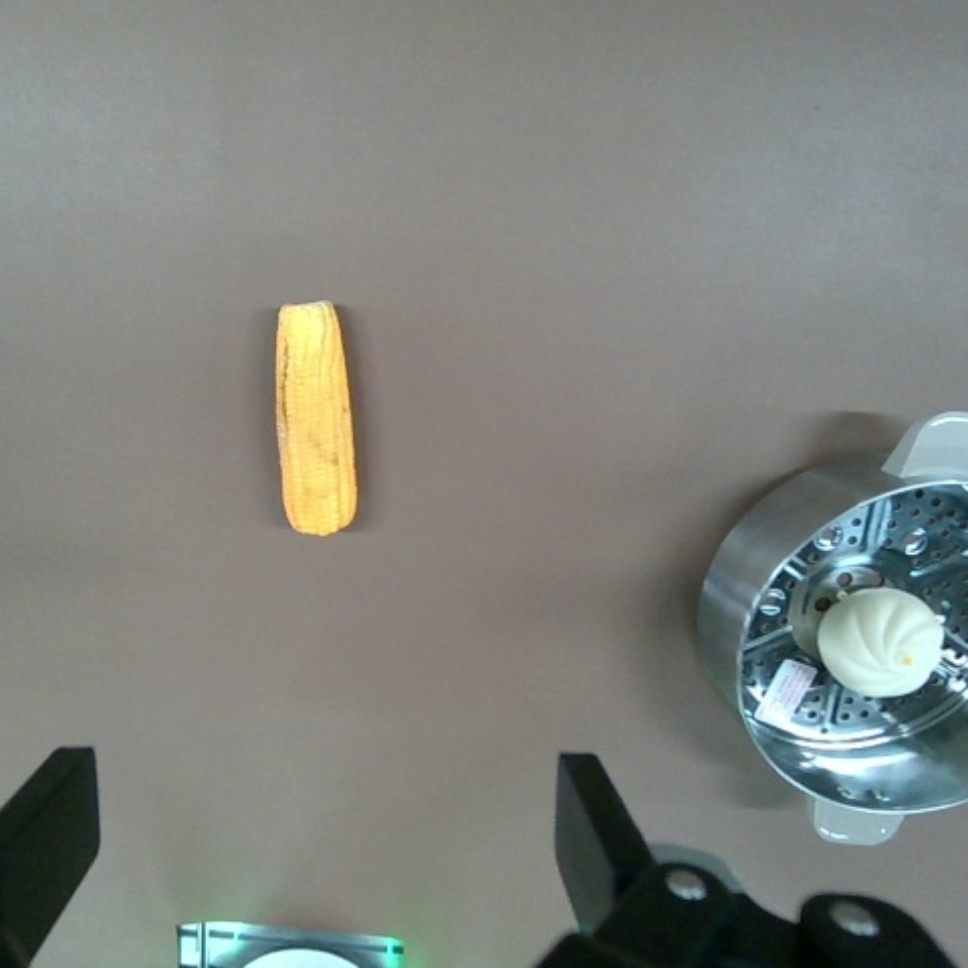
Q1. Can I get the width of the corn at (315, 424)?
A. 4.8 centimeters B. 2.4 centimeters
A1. A.

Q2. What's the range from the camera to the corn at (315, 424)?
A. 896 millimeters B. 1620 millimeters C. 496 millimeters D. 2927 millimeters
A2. C.

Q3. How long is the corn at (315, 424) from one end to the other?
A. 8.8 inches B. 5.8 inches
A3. B.

